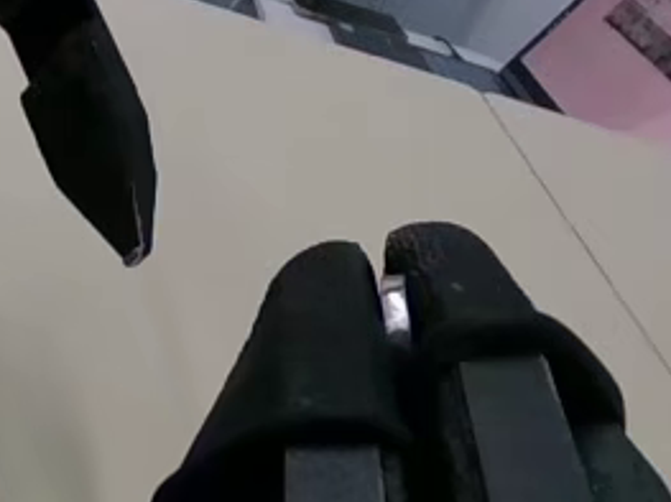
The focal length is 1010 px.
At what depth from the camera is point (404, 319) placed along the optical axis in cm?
8.0

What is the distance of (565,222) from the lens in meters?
0.57

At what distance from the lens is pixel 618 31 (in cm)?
108.9

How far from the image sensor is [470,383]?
0.227 feet

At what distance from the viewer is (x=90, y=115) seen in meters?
0.21

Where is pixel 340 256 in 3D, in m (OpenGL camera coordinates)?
(0.000, 0.000, -0.089)

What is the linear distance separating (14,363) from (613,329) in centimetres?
29.4

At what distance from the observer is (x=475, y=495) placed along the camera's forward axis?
0.06 meters

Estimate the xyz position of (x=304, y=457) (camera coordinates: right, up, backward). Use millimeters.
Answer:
(-2, -12, -63)

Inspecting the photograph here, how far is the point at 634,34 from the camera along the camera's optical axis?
1069 mm

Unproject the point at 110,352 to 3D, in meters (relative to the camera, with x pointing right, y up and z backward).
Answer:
(-0.071, -0.032, -0.320)

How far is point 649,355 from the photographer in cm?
47.9

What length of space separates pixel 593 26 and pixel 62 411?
0.96 m

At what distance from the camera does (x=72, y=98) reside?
8.22 inches
